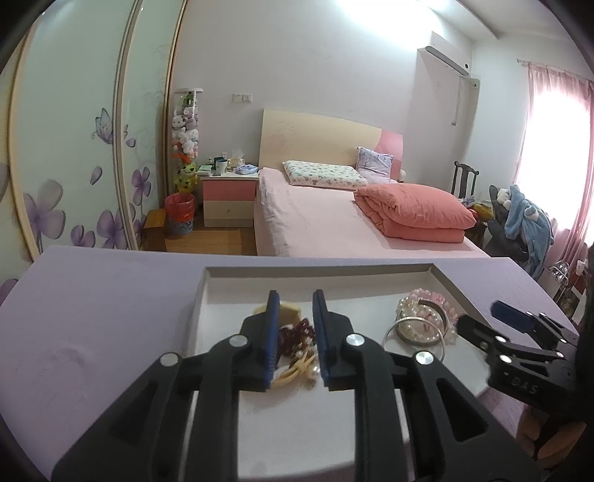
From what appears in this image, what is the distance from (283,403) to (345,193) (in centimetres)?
166.9

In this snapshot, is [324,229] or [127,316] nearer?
[127,316]

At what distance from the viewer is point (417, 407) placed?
5.1 centimetres

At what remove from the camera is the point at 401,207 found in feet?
3.523

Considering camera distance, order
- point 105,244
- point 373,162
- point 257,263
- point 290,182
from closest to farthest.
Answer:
point 257,263, point 105,244, point 290,182, point 373,162

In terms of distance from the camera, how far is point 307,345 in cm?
17.9

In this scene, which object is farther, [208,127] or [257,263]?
[208,127]

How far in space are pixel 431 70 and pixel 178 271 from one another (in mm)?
3076

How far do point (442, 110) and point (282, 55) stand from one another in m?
1.979

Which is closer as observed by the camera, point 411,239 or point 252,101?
point 411,239

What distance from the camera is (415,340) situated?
210mm

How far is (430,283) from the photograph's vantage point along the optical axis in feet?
0.993

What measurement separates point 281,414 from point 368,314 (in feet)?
0.507

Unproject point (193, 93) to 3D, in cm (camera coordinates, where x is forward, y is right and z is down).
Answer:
(142.1, -83.6, -120.2)

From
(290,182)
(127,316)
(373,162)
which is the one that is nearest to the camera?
(127,316)

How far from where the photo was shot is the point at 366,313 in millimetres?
253

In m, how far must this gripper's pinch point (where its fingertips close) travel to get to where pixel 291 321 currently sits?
0.077

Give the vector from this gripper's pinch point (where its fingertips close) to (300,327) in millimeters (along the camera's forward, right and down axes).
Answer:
(60, 4, 40)

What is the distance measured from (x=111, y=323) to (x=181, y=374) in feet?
0.657

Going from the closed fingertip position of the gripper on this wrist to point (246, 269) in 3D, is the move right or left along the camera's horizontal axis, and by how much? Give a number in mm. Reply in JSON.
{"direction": "left", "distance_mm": 55}

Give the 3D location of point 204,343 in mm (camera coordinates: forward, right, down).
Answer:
(184, -85, 93)

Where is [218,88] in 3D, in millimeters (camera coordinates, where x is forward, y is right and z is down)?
(1583, -684, -1351)

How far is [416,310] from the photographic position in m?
0.239

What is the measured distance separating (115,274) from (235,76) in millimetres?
2021

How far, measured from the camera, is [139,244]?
1.335m

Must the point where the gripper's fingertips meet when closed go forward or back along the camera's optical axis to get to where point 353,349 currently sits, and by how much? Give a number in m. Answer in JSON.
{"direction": "back", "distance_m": 0.060}

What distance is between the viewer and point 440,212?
1108 millimetres
